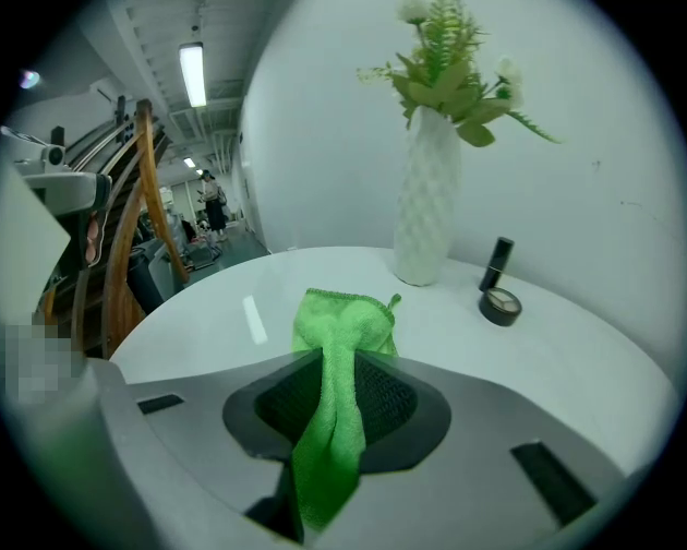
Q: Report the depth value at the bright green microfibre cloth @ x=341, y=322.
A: 11.4 cm.
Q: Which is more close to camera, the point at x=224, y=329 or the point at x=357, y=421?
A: The point at x=357, y=421.
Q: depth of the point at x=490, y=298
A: 14.8 cm.
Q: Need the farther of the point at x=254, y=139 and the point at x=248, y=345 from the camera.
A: The point at x=254, y=139.
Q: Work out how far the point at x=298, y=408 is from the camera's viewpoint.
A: 7.3 cm.
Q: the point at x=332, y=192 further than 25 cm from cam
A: Yep.
